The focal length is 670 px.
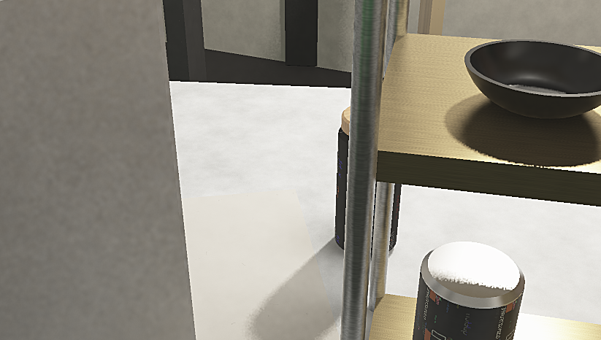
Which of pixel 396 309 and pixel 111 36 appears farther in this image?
pixel 396 309

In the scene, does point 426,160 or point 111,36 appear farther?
point 111,36

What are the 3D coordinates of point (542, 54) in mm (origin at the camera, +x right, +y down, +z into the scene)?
(142, -68, 391)

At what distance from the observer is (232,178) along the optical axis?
802 millimetres

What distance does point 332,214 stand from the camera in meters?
0.736

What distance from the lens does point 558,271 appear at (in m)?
0.650

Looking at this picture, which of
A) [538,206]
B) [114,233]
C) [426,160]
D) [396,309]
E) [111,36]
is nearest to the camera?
[426,160]

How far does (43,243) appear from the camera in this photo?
353mm

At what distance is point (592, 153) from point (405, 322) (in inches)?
11.14

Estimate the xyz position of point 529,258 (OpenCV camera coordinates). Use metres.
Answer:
(0.229, 0.089, 0.668)

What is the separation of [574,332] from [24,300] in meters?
0.428

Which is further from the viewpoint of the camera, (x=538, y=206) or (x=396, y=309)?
(x=538, y=206)

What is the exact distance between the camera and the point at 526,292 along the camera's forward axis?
624 mm

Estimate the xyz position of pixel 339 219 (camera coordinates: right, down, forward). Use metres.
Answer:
(0.038, 0.049, 0.660)

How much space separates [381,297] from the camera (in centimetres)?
59.0

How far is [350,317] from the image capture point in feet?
1.214

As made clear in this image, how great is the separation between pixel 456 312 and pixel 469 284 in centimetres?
1.9

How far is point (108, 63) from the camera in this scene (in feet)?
1.172

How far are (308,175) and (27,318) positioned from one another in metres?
0.482

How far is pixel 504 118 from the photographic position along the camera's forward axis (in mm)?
354

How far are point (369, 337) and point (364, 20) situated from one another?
33.2 cm

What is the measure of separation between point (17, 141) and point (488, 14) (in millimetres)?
2730

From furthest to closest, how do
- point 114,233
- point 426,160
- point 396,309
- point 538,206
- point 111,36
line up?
point 538,206 > point 396,309 > point 114,233 > point 111,36 > point 426,160
